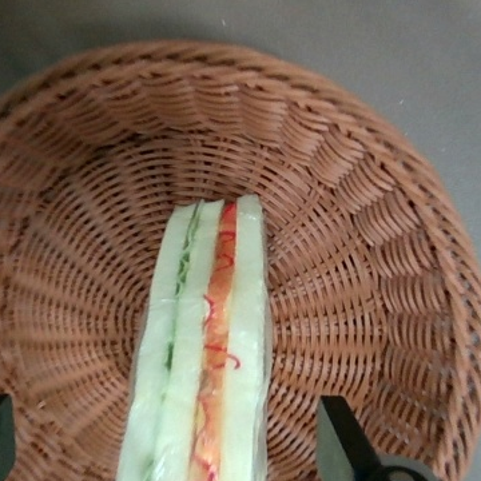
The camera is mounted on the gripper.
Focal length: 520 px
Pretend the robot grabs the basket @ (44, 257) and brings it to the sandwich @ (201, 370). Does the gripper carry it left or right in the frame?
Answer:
right
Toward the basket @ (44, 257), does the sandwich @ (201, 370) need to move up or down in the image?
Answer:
up
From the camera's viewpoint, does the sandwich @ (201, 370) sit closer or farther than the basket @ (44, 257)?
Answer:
closer
